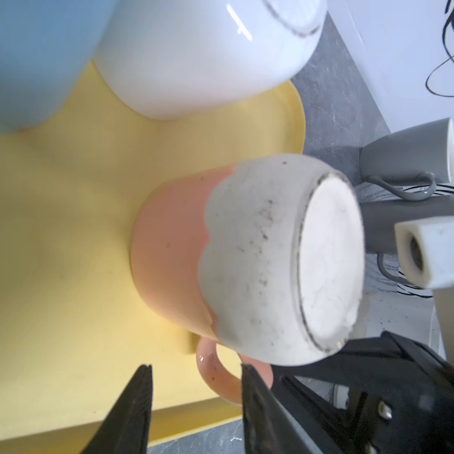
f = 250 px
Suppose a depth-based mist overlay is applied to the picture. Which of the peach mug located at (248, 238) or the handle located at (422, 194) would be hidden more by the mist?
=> the handle
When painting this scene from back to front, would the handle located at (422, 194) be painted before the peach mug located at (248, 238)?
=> yes
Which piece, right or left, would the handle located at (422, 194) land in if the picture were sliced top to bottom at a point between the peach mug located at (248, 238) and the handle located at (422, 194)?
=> right
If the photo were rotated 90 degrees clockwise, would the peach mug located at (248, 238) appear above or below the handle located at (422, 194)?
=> above
